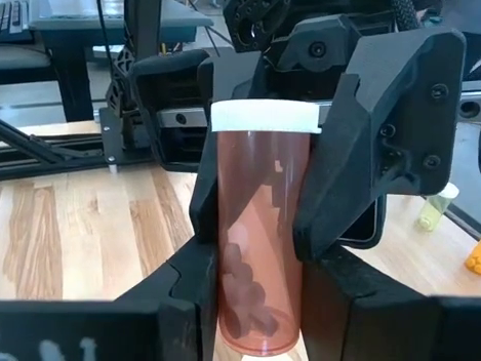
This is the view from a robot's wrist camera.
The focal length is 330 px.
Question: Please report the distance between the lens and the orange bottle at (264, 128). (Unit: centimetres) Answer in JSON.
Answer: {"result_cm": 8}

Question: Whats the length of the white cap at (239, 115)
(Unit: centimetres) Answer in JSON.
Answer: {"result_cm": 3}

